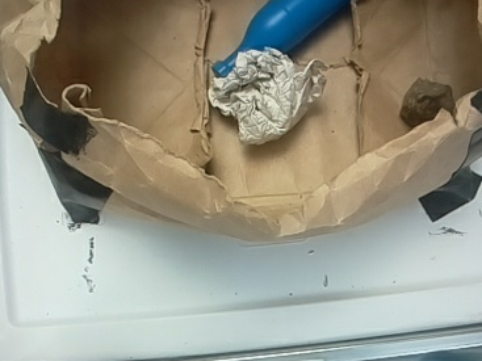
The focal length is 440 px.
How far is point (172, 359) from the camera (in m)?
0.29
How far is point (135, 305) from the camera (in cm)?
28.7
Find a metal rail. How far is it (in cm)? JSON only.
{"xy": [384, 357], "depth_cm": 28.1}
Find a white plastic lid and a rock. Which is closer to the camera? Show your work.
White plastic lid: pixel (264, 273), depth ~ 28.6 cm
Rock: pixel (427, 101), depth ~ 25.9 cm
Compare the depths: 25.9 < 28.6
Closer: rock
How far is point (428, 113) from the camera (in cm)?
26.2
